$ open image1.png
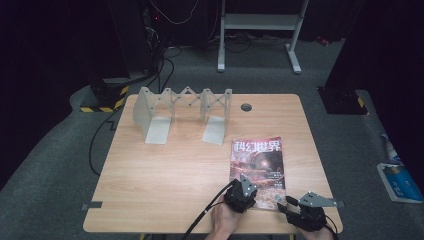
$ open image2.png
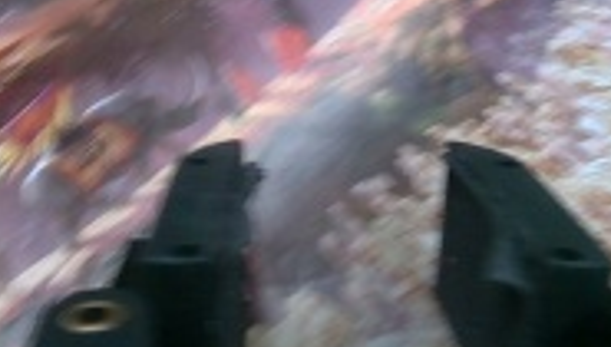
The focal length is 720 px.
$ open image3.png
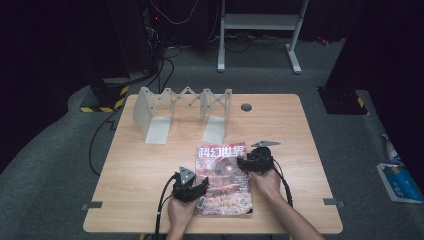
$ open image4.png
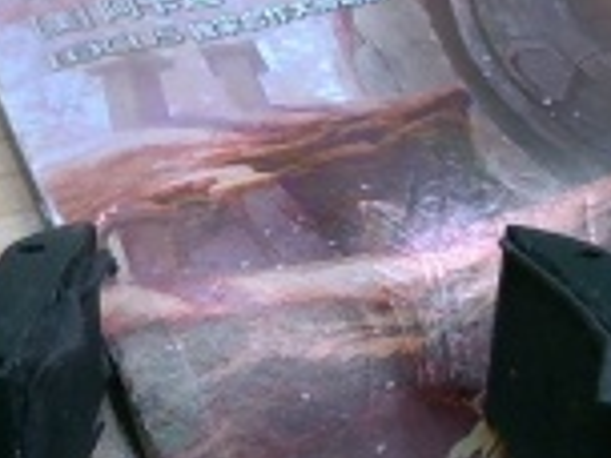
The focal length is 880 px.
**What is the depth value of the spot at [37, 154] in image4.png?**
4.8 inches.

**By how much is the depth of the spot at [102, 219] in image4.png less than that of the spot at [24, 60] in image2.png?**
1.0 inches.

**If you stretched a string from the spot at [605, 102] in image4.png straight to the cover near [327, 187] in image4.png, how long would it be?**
2.0 inches.

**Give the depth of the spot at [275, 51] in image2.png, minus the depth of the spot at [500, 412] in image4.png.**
1.8 inches.

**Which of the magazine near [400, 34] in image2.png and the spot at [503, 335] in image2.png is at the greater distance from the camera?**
The magazine near [400, 34] in image2.png.

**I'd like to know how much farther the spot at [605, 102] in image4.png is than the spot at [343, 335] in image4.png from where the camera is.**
1.3 inches.

